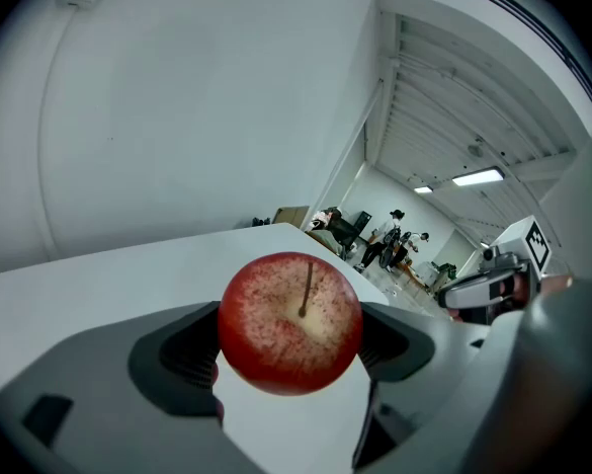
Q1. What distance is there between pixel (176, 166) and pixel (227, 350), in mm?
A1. 452 mm.

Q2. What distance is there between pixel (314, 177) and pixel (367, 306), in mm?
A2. 1273 mm.

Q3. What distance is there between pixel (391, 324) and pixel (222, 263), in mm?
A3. 370 mm.

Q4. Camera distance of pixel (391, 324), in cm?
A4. 7 cm.

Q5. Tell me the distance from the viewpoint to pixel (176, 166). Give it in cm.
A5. 32 cm.

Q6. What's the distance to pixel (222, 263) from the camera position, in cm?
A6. 35 cm.

